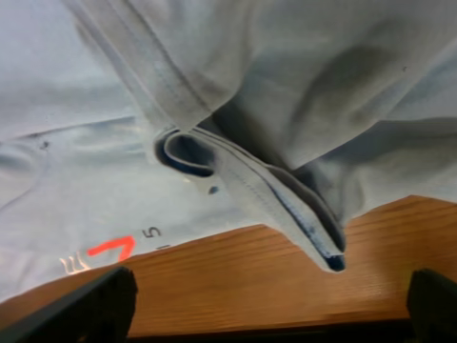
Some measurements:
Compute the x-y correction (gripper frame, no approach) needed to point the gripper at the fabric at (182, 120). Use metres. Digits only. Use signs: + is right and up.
-0.041, 0.033
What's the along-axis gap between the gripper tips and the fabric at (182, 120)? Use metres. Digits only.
0.066
